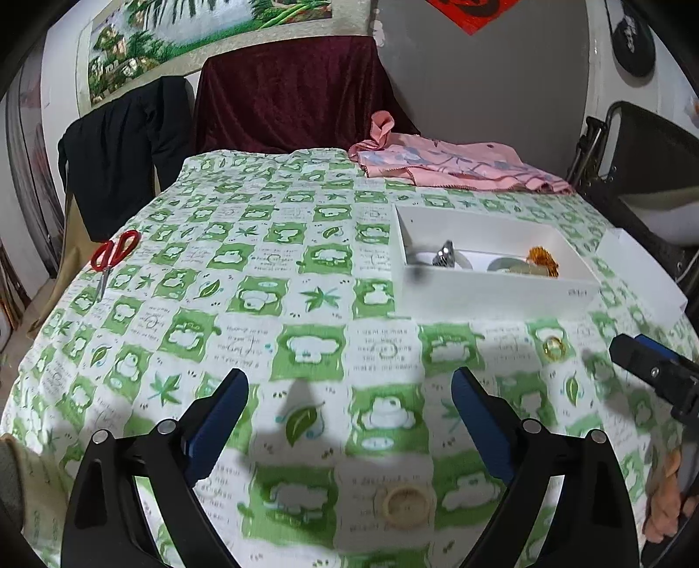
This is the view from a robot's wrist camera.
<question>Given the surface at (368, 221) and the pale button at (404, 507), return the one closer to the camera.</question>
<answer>pale button at (404, 507)</answer>
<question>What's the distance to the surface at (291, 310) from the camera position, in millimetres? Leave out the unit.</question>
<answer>192</answer>
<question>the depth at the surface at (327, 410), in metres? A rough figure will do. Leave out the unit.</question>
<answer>0.14</answer>
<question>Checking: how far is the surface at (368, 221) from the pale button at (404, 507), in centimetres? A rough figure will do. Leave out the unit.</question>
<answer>27</answer>
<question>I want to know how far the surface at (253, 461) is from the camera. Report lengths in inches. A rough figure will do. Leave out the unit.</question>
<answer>5</answer>
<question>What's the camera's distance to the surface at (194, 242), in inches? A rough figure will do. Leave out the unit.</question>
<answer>10</answer>
